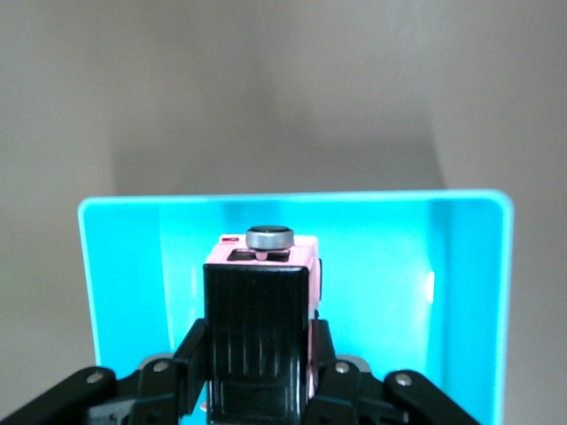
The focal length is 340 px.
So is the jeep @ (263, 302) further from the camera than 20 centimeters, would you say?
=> No.
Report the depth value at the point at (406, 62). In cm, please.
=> About 30.6 centimeters.
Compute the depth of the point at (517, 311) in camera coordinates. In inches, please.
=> About 12.4 inches.
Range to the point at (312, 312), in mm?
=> About 154 millimeters.
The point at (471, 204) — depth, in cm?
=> About 25.9 centimeters.
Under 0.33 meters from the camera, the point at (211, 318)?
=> Yes.
